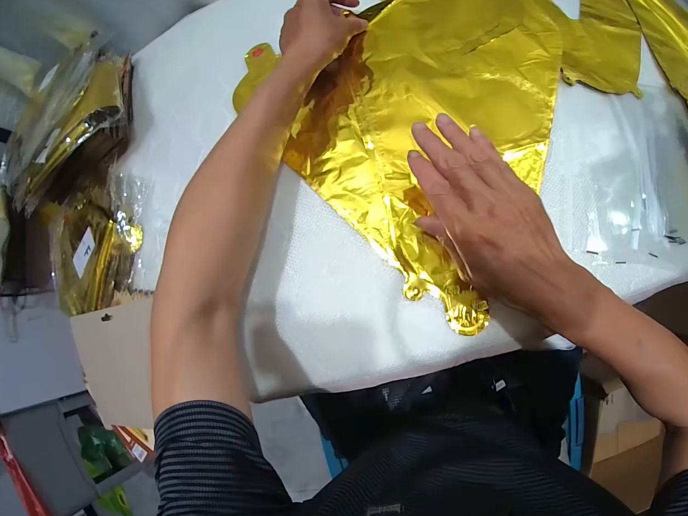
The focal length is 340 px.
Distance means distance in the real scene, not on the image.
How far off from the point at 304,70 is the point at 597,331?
1.108 feet

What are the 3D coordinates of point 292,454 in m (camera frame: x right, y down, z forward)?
(-0.216, 0.706, 1.086)

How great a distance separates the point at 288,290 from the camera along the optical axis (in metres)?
0.340

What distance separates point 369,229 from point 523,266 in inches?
5.97

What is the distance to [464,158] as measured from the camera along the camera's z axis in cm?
24.1

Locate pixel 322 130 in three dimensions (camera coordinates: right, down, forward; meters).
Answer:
(-0.028, -0.145, 0.366)

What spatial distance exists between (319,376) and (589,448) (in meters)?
0.625

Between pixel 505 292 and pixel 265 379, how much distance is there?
254 mm

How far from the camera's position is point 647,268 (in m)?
0.256

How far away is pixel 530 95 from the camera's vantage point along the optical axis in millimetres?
297

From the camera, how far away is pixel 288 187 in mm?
350

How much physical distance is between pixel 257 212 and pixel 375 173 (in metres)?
0.122

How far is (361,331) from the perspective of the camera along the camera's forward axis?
321 millimetres

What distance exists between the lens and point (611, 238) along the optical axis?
0.268m

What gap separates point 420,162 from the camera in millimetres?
264

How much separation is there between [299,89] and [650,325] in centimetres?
37.3

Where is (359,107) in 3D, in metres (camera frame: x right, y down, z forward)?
(0.012, -0.162, 0.339)

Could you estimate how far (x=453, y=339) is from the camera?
301 millimetres
